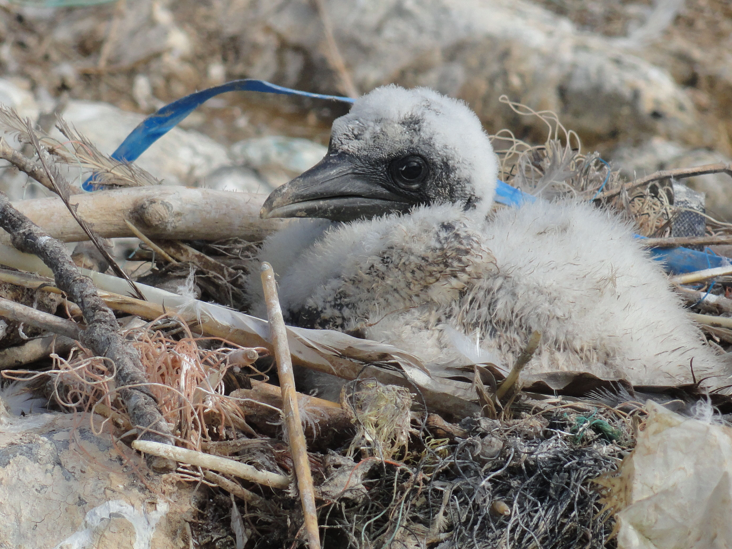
Ranking the blue nylon strap loop near (189, 105) and the downy white chick near (467, 255) by depth, the farther comes out as the blue nylon strap loop.
The segment joining the downy white chick near (467, 255) and the blue nylon strap loop near (189, 105) has a length of 22 centimeters.
